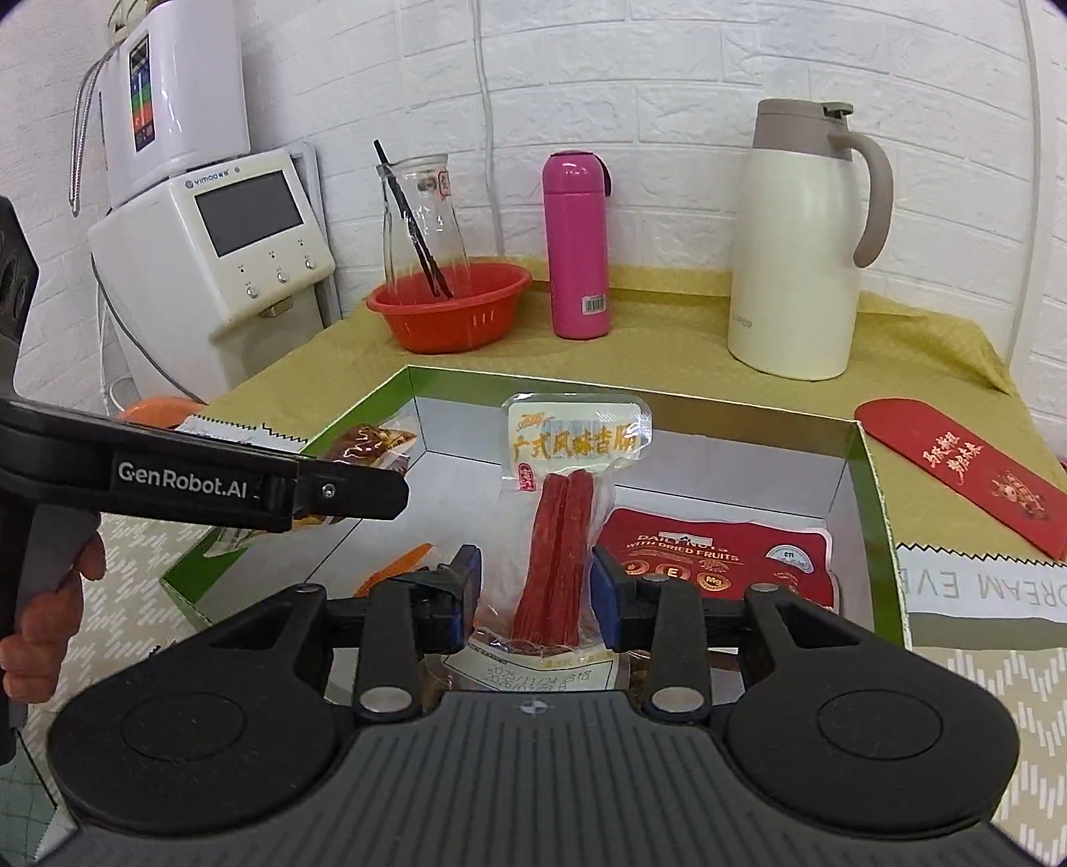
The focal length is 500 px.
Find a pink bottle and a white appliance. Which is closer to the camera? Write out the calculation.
Pink bottle: pixel (575, 179), depth ~ 43.9 cm
White appliance: pixel (798, 257), depth ~ 36.5 cm
Depths: 36.5 < 43.9
Answer: white appliance
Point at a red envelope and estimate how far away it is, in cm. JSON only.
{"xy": [913, 429], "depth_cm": 32.1}
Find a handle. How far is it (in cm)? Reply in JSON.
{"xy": [879, 212], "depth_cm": 28.8}
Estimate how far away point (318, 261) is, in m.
0.65
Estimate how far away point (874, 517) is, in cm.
17.4
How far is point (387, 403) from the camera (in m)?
0.30
